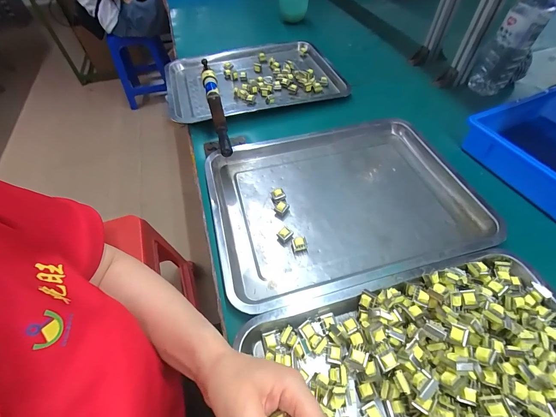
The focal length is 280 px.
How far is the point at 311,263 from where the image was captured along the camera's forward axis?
383 millimetres

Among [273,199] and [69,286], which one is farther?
[273,199]

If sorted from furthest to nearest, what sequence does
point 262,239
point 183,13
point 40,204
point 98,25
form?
point 98,25
point 183,13
point 262,239
point 40,204

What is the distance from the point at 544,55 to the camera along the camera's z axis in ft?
2.278

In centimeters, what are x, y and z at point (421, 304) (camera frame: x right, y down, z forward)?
(16.1, 10.8, 31.3)

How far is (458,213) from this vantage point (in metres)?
0.421

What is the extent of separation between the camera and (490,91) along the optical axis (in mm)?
609

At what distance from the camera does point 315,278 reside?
366 mm

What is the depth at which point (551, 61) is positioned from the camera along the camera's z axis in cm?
69.7

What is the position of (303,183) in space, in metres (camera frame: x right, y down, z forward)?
(0.045, -0.043, 0.477)

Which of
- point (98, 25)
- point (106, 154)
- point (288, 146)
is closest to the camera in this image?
point (288, 146)

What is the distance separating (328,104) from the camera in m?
0.593

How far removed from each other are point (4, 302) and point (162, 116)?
1.811 metres

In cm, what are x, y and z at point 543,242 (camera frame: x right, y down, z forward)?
(43.2, 5.6, 45.1)

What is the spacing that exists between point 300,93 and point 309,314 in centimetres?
48.8

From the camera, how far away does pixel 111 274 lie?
0.313 meters

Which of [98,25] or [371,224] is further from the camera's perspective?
[98,25]

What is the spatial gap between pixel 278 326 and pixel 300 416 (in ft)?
0.425

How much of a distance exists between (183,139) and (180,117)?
132.5 centimetres

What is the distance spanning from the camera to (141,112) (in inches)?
71.68

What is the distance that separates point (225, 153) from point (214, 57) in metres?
0.409

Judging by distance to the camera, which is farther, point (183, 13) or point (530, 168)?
point (183, 13)

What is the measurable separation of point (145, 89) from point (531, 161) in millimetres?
1994
